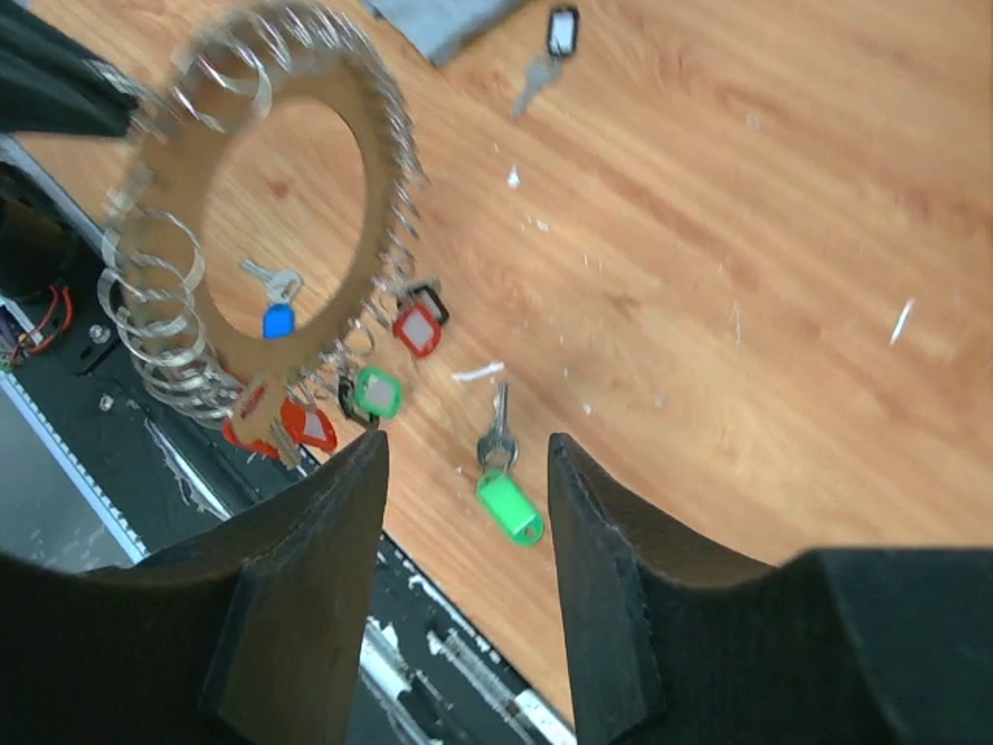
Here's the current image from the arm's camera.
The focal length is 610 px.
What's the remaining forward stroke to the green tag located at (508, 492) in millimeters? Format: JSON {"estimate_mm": 93}
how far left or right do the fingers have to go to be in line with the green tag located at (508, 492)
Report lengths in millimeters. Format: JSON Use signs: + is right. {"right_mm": 16}
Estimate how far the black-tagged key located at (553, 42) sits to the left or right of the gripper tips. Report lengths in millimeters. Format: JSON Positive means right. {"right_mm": 50}
